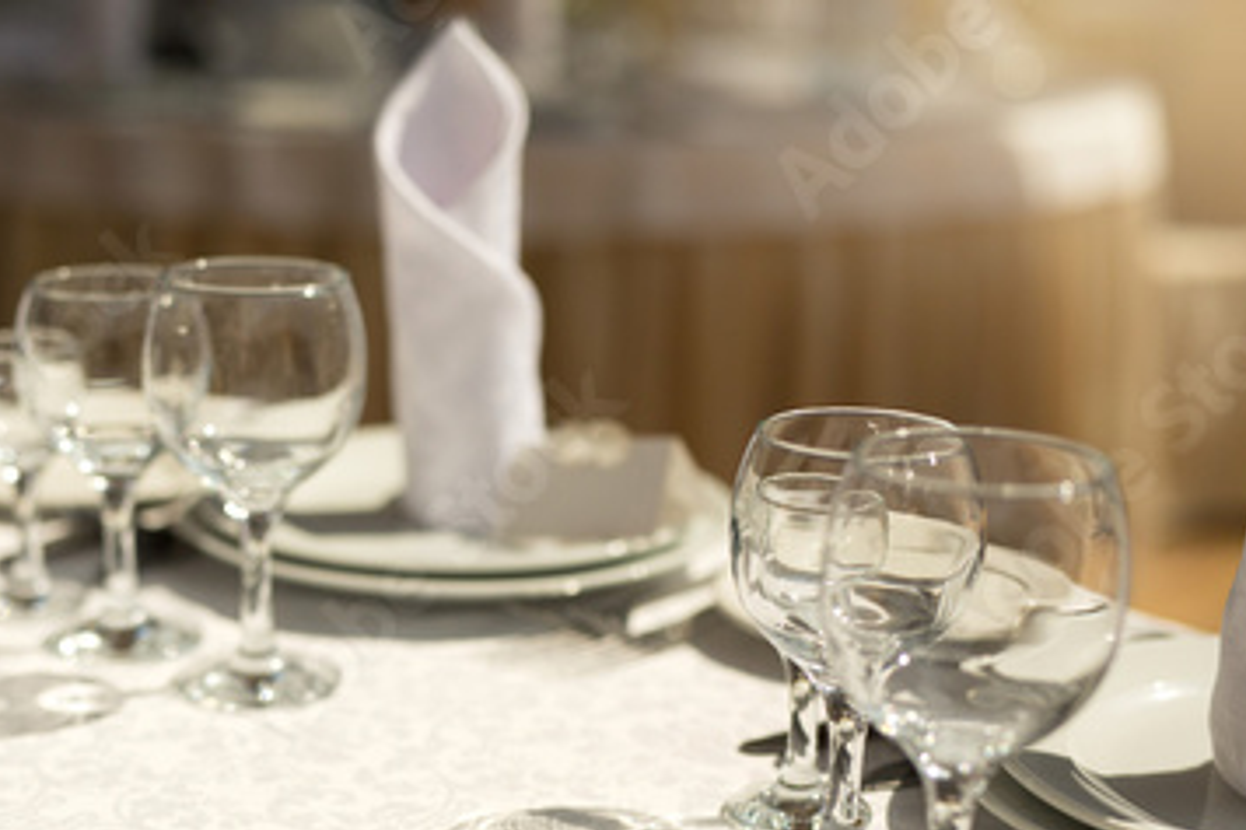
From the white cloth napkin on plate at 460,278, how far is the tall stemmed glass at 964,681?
A string stretched from the white cloth napkin on plate at 460,278 to the tall stemmed glass at 964,681 would measure 48.0 centimeters.
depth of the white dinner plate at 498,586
The depth at the white dinner plate at 498,586 is 122.9 centimeters.
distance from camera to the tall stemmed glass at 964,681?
The estimated depth of the tall stemmed glass at 964,681 from the camera is 87.6 centimeters.
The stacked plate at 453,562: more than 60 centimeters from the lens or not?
Yes.
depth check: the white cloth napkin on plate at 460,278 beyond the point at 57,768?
Yes.
